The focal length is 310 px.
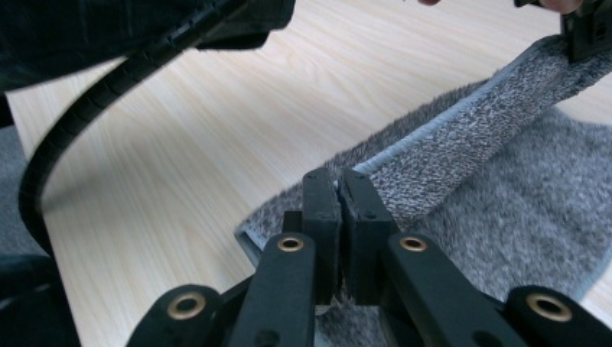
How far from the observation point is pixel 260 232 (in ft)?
0.593

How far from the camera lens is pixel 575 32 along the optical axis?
195mm

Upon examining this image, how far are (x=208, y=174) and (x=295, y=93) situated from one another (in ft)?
0.380

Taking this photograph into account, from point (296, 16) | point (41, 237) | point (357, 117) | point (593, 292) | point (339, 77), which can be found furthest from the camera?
point (296, 16)

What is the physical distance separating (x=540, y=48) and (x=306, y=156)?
0.563 feet

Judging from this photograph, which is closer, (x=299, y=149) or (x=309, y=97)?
(x=299, y=149)

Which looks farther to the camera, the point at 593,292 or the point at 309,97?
the point at 309,97

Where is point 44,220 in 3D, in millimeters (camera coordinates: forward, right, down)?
(199, -167, 29)

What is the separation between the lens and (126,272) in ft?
0.572

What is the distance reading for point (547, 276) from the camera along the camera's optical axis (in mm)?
170

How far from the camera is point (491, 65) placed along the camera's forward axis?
317 millimetres

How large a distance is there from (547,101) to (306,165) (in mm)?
170

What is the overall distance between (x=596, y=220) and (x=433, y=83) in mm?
167

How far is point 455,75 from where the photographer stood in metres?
0.305

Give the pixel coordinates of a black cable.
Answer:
[93,101]

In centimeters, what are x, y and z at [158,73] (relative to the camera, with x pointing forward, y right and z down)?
(31.7, -14.9, -10.3)

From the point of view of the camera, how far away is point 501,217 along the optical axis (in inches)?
7.70

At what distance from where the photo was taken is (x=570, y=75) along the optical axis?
210mm
